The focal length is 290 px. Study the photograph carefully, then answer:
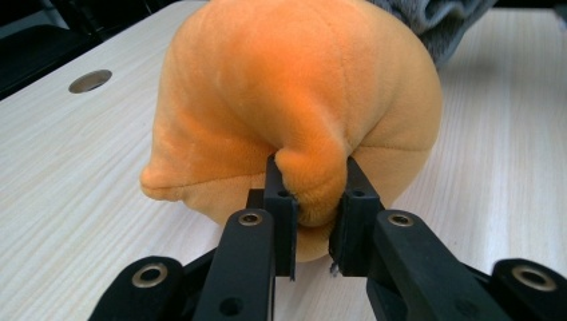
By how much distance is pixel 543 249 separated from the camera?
0.141 m

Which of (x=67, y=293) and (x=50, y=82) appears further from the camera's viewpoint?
(x=50, y=82)

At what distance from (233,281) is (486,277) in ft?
0.178

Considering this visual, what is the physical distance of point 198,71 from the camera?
0.289 feet

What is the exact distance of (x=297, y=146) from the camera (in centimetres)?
7.9

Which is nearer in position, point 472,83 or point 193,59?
point 193,59

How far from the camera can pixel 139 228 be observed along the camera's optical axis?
184 millimetres

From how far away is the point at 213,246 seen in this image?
0.550 ft

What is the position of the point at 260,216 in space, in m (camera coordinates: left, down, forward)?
(0.006, 0.014, 0.073)

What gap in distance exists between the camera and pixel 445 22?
201 millimetres

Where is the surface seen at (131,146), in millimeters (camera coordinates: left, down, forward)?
(128, -12, 243)

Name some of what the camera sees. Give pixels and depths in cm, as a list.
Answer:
- pinched bump (313, 183): 7.9 cm

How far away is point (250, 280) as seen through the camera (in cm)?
5.3

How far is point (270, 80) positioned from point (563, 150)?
8.12 inches

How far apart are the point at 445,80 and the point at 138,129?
0.886 feet

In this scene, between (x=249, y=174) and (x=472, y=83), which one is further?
(x=472, y=83)

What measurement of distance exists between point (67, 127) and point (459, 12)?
1.122 feet

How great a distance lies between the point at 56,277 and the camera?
0.168m
